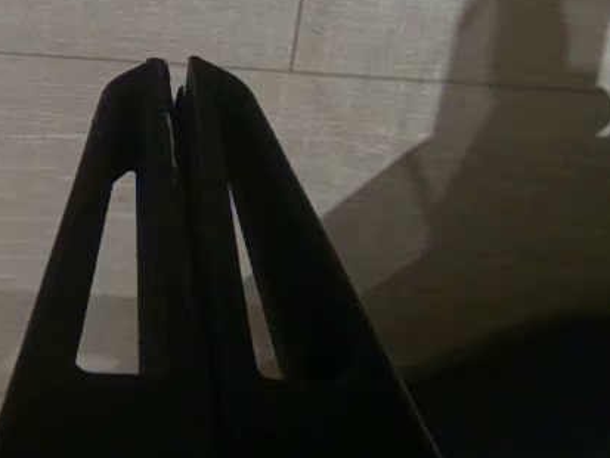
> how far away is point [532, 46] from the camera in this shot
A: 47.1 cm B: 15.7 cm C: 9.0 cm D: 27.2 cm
A: 47.1 cm
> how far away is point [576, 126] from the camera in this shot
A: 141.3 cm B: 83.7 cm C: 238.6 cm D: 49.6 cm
D: 49.6 cm
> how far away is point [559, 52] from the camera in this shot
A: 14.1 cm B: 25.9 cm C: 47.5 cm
C: 47.5 cm
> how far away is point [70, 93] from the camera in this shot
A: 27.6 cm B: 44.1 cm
B: 44.1 cm
